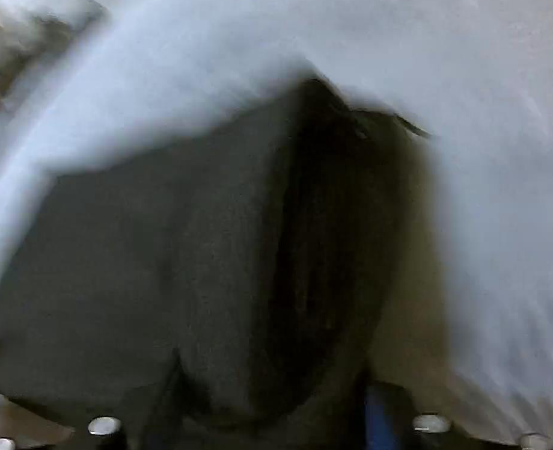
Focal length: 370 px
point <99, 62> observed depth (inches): 24.3
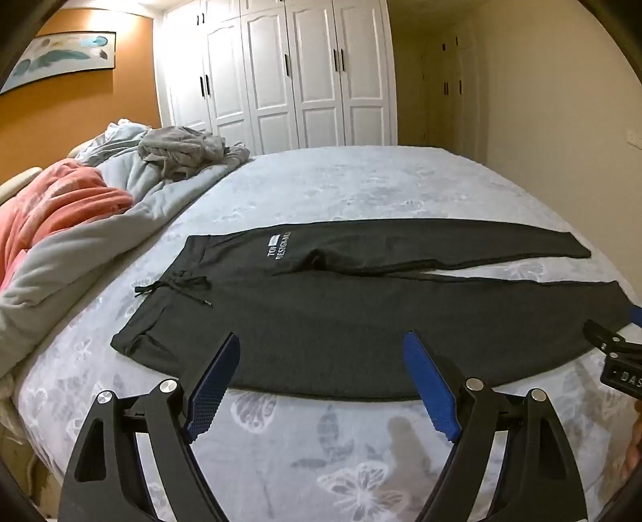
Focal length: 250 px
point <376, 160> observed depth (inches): 40.1
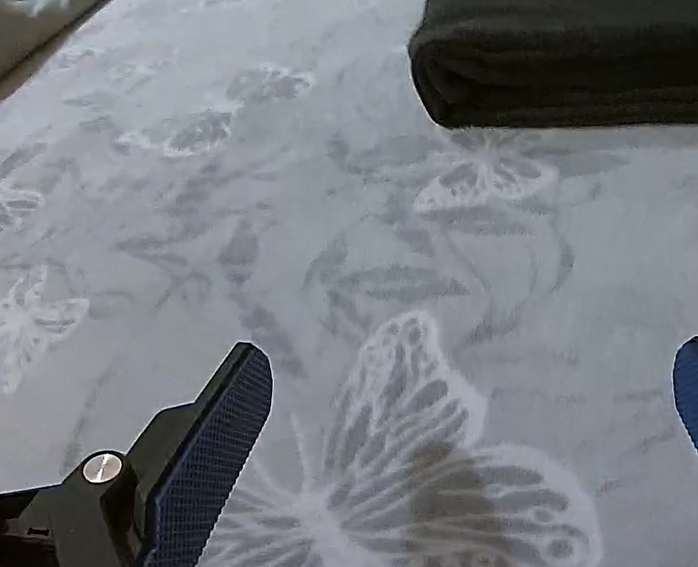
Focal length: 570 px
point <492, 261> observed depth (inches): 7.5
